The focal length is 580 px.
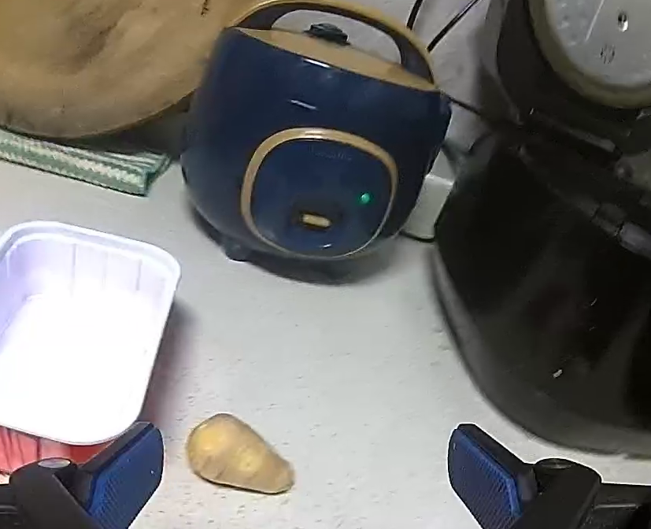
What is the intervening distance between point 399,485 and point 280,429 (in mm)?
80

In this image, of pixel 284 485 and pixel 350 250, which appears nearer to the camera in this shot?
pixel 284 485

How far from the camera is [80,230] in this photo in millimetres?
357

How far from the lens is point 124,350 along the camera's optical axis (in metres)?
0.36

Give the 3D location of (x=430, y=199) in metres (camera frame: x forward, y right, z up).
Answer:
(0.680, 0.123, 0.077)

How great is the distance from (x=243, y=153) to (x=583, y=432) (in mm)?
331

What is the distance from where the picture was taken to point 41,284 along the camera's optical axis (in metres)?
0.36

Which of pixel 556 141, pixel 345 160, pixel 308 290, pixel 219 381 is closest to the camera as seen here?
pixel 219 381

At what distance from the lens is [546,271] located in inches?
15.27

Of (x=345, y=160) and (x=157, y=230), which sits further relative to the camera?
(x=157, y=230)

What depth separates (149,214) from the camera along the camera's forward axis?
1.702ft

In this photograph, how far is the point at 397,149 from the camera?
17.41 inches

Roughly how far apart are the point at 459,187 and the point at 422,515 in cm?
31.5

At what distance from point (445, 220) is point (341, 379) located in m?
0.21

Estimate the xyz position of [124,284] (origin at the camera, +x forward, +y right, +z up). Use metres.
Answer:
(0.373, -0.133, -0.013)

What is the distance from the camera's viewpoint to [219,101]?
1.449 ft

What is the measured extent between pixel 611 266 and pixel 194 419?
282 millimetres

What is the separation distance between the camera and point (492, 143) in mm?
497

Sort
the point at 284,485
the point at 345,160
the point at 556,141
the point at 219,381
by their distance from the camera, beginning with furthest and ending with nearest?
the point at 556,141 > the point at 345,160 > the point at 219,381 > the point at 284,485

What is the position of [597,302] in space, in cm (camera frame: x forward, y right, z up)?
(36.4, 18.3, -2.4)

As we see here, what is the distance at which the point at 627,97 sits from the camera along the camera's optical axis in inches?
22.07

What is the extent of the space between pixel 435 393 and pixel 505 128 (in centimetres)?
26.7

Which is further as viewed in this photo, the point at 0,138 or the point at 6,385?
the point at 0,138
